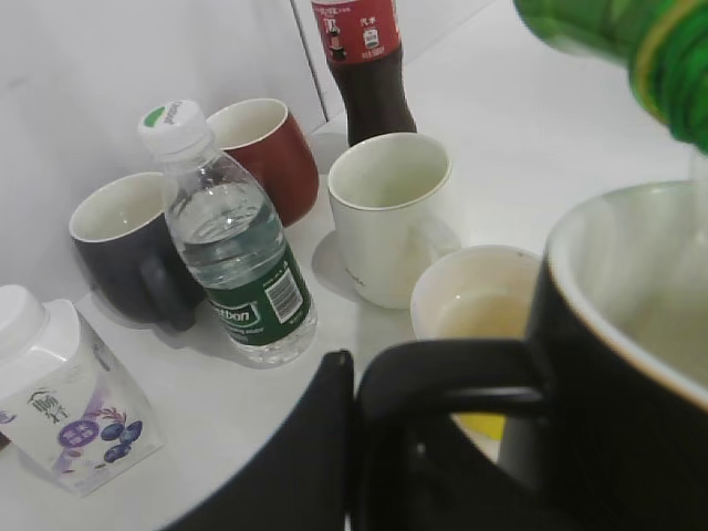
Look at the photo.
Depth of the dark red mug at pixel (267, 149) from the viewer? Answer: about 42.2 centimeters
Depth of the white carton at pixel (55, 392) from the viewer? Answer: about 27.0 centimeters
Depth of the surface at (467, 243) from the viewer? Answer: about 38.4 centimeters
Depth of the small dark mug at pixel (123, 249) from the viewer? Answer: about 35.2 centimeters
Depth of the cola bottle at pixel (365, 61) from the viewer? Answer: about 40.6 centimeters
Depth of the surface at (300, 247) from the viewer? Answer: about 43.8 centimeters
